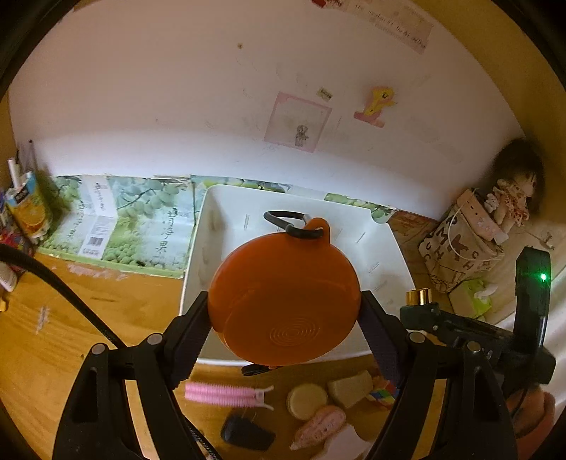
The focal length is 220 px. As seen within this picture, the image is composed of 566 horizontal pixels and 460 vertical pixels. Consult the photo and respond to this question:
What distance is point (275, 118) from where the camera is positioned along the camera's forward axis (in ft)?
0.799

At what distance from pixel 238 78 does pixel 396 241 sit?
0.337m

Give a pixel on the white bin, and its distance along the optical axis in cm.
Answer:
(212, 212), 33.0 cm

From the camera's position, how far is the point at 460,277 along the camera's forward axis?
14.45 inches

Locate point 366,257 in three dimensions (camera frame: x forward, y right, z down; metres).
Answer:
(0.404, 0.162, 0.040)

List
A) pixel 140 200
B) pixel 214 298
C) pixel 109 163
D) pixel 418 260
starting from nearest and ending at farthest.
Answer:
pixel 214 298
pixel 109 163
pixel 140 200
pixel 418 260

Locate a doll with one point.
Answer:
[513, 198]

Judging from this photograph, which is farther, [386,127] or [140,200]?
[140,200]

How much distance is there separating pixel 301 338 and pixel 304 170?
0.849 feet

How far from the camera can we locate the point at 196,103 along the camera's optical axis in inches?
8.31

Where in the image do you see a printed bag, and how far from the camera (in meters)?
(460, 254), 0.354 meters

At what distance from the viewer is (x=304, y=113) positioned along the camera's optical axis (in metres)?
0.241

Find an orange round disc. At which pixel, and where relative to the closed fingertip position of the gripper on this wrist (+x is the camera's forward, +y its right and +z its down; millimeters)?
(283,301), offset (-47, 0, -9)

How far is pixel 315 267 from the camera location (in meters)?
0.086

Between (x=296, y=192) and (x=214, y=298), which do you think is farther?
(x=296, y=192)

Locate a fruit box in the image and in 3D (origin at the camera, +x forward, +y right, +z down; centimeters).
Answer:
(117, 226), at (30.6, -30.0, -1.8)

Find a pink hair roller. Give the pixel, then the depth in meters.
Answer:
(226,395), 0.190 meters

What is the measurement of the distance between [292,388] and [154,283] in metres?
0.241

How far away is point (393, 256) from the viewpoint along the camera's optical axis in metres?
0.334

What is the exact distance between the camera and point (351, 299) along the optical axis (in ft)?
0.299

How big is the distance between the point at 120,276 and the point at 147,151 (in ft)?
0.624

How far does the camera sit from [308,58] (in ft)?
0.608

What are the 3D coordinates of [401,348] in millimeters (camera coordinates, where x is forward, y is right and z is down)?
(62, 42, 40)
